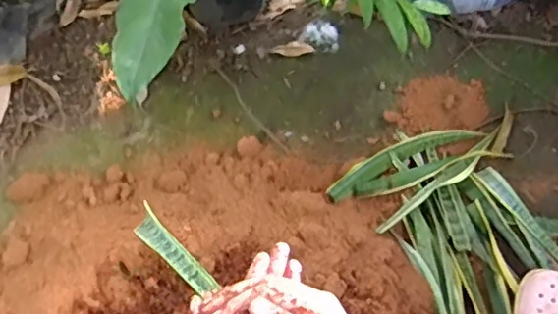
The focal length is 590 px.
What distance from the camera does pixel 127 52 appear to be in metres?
0.802

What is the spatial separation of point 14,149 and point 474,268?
0.801 meters

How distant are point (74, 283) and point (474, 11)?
85.2cm

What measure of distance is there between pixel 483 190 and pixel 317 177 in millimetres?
267

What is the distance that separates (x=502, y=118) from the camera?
1.015m

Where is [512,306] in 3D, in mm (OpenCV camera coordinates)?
(340, 218, 864)

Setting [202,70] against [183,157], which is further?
[202,70]

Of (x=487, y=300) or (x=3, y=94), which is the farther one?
(x=3, y=94)

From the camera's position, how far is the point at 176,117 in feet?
3.484

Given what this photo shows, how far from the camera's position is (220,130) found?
103.1 cm

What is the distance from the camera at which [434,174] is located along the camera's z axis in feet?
3.165

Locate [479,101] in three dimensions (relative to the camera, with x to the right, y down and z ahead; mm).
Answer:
(357, -99, 1057)

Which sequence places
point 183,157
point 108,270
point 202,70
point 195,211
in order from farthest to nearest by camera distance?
point 202,70 > point 183,157 > point 195,211 > point 108,270

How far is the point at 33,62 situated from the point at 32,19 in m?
0.089

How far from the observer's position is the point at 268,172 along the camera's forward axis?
973 mm

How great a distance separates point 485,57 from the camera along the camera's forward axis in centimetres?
108.4

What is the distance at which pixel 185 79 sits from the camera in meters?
1.116

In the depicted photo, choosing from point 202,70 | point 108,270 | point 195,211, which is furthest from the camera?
point 202,70

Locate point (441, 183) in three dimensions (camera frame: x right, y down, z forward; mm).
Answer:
(261, 42, 951)

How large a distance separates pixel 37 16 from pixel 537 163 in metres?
0.939

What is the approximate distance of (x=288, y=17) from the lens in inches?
46.08

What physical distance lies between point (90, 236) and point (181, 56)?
40.5cm

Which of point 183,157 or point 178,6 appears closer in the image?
point 178,6
